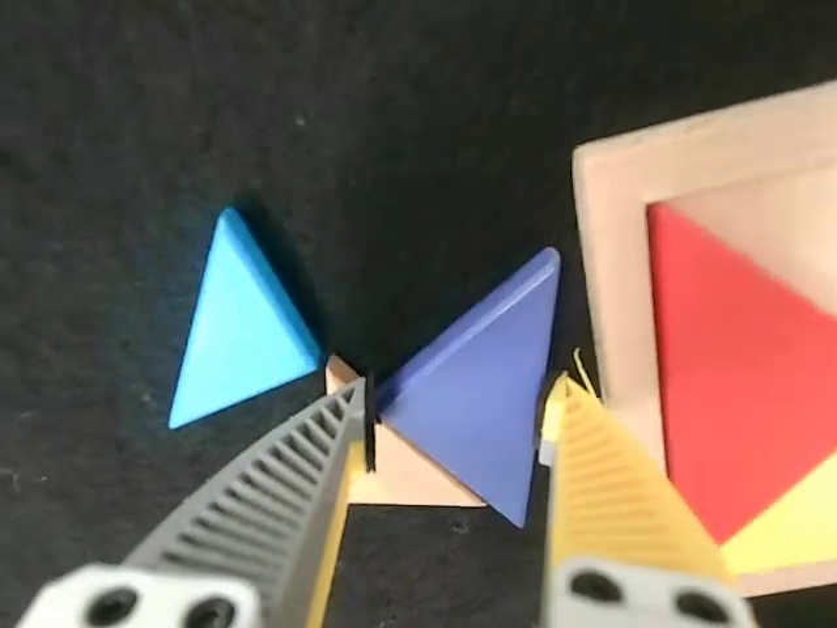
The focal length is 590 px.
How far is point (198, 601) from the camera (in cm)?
6.9
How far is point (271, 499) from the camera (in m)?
0.091
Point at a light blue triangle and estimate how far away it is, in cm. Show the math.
Position in the image: (241, 325)
Edges: (193, 316), (319, 347)
Size in the image = √((319 − 193)² + (347 − 316)²) = 130 px
Actual size ≈ 2.4 cm
Distance from the camera = focal length × actual size ÷ size in the image = 590 × 2.4 ÷ 130 = 10.9 cm
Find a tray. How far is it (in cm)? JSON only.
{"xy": [615, 289], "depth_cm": 11.1}
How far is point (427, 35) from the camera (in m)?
0.094
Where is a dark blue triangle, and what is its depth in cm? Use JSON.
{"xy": [478, 391], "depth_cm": 11.8}
